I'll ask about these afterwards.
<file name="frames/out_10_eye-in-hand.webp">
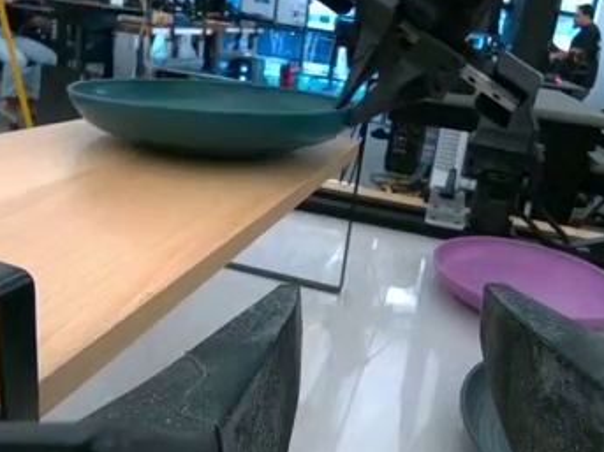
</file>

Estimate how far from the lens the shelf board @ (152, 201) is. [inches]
11.6 in.
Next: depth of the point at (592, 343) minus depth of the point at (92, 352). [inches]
-3.8 in.
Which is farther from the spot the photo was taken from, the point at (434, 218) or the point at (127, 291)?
The point at (434, 218).
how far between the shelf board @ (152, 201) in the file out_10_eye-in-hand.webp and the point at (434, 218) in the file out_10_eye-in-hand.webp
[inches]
20.0 in.
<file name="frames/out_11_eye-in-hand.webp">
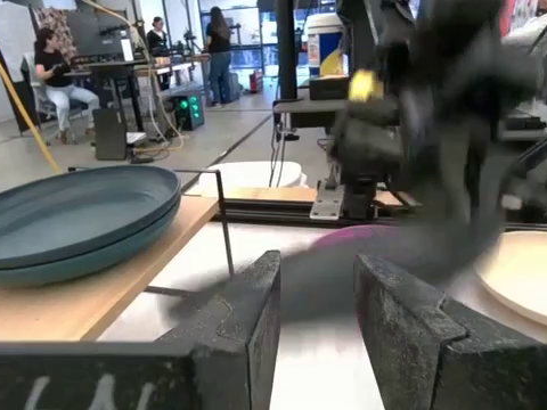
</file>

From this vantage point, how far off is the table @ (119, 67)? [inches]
143.3 in.
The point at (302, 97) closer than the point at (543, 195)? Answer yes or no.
No.
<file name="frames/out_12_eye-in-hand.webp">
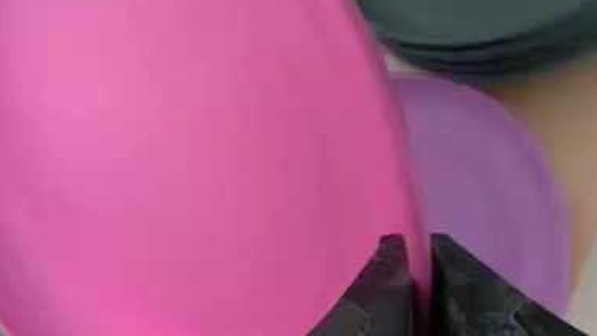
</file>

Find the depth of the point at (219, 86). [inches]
5.1 in.
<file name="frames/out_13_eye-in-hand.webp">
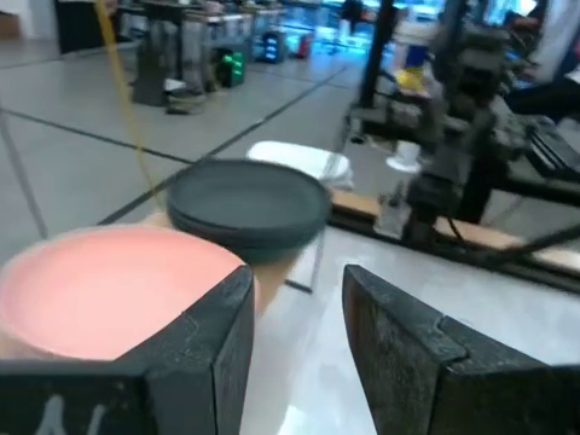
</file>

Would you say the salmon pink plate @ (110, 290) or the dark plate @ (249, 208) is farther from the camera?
The dark plate.
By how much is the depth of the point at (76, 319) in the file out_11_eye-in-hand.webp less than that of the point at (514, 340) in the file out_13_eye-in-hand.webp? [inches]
13.5 in.
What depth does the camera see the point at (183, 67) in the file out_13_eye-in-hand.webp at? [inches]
163.7 in.
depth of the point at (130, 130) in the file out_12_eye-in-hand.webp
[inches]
6.1 in.
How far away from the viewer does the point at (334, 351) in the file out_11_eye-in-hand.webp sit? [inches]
15.6 in.
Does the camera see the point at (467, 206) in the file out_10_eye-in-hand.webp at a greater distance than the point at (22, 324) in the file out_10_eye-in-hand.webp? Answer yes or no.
Yes.
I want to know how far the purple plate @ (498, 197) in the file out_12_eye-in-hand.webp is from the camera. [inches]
8.9 in.
